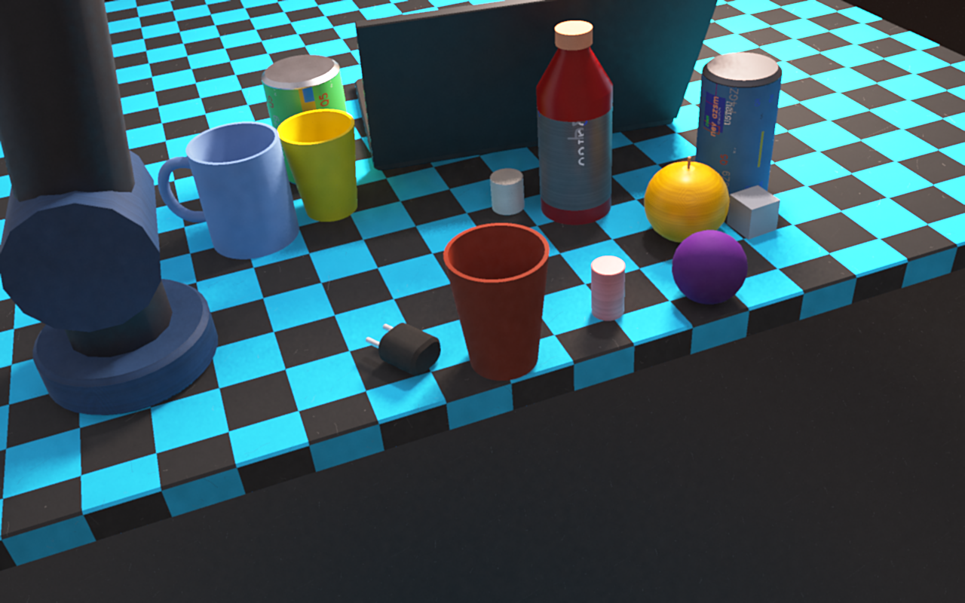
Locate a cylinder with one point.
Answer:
(608, 288)

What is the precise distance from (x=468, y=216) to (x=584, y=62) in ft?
0.589

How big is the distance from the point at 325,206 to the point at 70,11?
337 millimetres

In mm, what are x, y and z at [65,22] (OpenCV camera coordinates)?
(-241, -162, 538)

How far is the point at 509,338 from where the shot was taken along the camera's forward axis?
639 mm

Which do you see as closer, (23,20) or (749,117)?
(23,20)

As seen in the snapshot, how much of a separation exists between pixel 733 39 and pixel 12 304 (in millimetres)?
854

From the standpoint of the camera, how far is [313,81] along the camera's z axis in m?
0.854

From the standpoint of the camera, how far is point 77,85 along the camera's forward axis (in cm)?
55.9

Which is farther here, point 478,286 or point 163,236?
point 163,236

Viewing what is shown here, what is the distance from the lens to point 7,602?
1.570 m

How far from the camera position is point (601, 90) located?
76.3cm

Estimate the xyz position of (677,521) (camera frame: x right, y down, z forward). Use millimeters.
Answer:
(337, 380, 1607)

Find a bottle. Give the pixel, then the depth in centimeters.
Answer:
[574, 130], 77.3 centimeters

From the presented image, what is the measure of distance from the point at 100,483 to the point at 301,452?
0.434 feet

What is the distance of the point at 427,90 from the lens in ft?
2.760

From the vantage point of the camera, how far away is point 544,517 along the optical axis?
1635 millimetres

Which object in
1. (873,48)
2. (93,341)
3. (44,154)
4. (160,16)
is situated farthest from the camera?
(160,16)

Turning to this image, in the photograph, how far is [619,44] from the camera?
84.1 cm
